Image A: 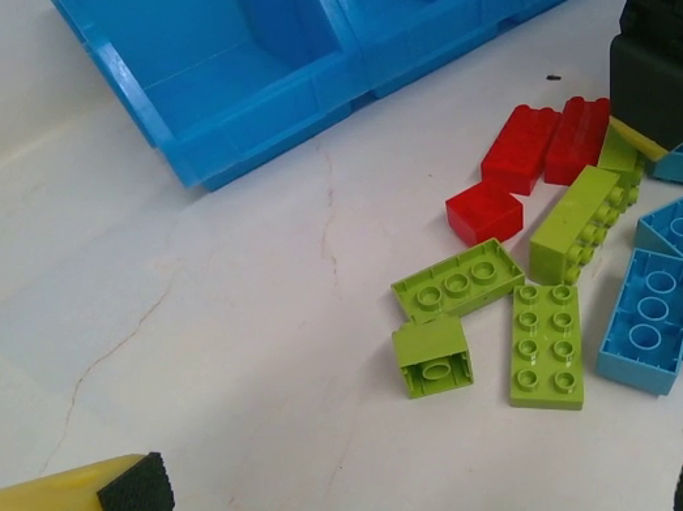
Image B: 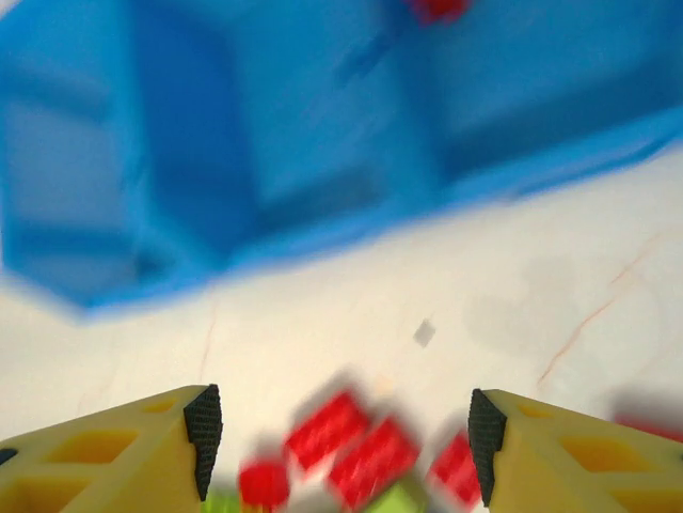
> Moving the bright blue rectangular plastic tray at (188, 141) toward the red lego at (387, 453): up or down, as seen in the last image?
down
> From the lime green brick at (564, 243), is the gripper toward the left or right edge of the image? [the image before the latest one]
left
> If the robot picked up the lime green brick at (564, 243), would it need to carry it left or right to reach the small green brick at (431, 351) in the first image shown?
left
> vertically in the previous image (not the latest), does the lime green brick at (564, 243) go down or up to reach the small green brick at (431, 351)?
down
